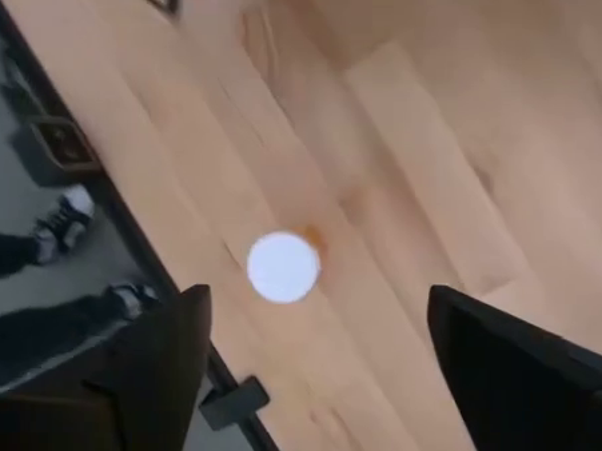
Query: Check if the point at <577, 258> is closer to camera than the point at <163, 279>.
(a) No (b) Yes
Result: (b)
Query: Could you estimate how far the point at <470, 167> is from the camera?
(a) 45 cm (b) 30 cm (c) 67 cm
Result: (b)
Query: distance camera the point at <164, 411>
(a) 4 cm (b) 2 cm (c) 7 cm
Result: (c)
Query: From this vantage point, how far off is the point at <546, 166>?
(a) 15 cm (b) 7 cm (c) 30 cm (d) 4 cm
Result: (c)
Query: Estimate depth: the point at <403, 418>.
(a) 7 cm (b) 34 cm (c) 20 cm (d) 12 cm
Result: (b)
